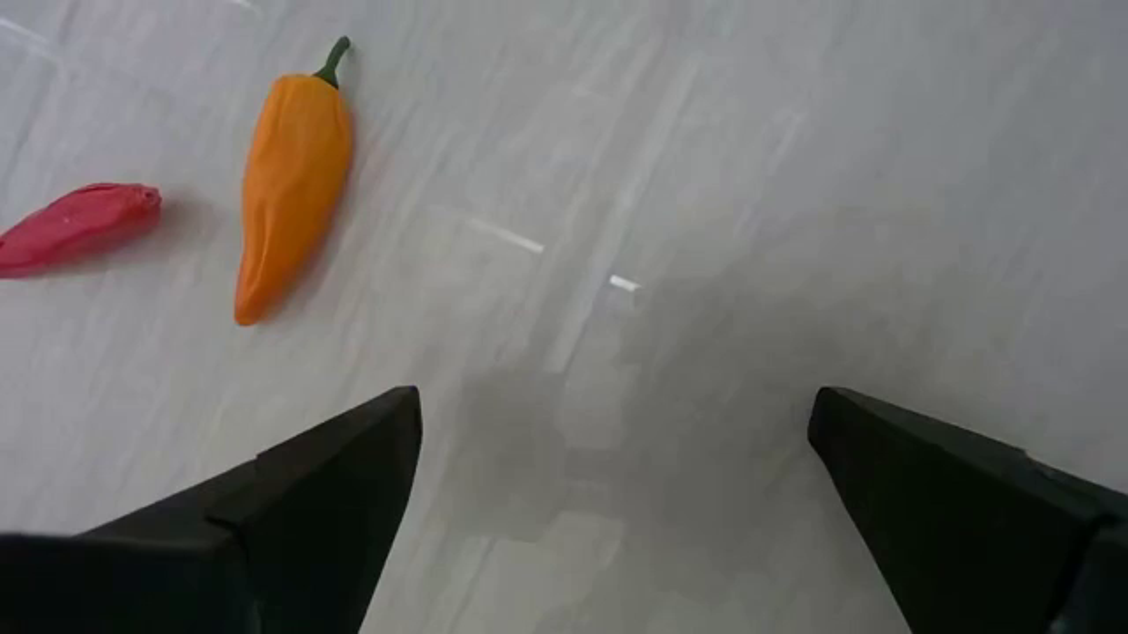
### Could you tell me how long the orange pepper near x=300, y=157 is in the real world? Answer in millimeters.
58 millimeters.

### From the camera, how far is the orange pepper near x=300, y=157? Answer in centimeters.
12.1 centimeters.

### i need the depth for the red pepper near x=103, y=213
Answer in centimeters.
12.9 centimeters.

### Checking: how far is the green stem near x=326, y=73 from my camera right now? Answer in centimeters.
12.7 centimeters.

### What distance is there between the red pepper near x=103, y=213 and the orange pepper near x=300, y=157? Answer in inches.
2.0 inches.

